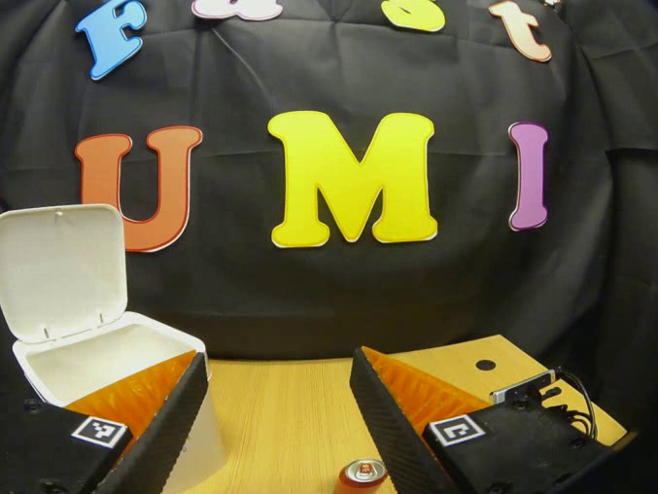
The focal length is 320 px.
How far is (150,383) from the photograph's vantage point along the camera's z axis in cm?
9.8

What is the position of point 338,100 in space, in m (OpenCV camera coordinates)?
(0.028, -0.329, 0.558)

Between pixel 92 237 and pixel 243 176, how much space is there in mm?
322

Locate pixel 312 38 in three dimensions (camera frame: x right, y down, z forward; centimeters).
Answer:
(-1.8, -51.2, 53.3)

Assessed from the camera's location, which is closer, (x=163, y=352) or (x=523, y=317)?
(x=163, y=352)

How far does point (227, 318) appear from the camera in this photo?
0.61 metres

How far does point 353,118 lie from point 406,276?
380mm

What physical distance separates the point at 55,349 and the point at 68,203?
17.70 inches

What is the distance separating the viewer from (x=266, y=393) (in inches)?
22.58

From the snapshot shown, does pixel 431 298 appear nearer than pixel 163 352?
No

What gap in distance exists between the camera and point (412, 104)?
57.9 cm

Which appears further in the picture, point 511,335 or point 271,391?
point 511,335

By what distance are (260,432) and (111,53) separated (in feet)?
3.23

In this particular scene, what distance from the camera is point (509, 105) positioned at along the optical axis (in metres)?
0.58

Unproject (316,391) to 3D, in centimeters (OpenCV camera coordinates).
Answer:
(-1.7, 34.5, 59.0)

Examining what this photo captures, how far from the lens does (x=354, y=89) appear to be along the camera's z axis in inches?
22.01

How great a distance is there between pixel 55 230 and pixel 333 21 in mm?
715

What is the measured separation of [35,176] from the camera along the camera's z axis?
467 millimetres

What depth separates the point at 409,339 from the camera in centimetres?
70.5

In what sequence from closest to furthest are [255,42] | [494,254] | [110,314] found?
[110,314] → [255,42] → [494,254]

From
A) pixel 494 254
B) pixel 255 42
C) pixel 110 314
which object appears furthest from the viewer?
pixel 494 254

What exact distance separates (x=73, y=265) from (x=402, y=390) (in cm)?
37.2

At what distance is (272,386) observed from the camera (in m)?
0.60
